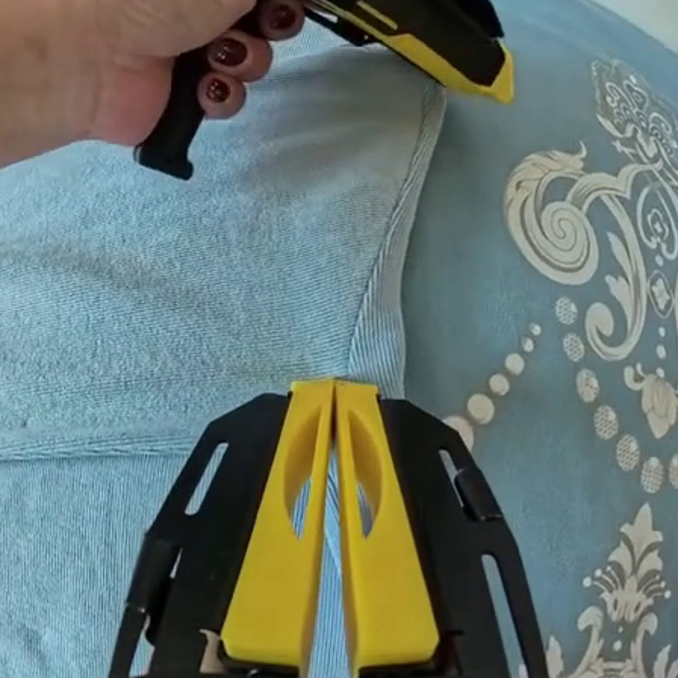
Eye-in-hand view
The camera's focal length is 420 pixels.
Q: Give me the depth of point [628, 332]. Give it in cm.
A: 25.8 cm
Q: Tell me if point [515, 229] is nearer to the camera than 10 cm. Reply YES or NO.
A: NO
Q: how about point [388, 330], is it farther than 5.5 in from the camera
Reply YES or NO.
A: YES
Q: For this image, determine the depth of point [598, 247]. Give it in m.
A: 0.272 m
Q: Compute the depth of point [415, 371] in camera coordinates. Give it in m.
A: 0.233 m
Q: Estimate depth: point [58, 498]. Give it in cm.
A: 19.3 cm
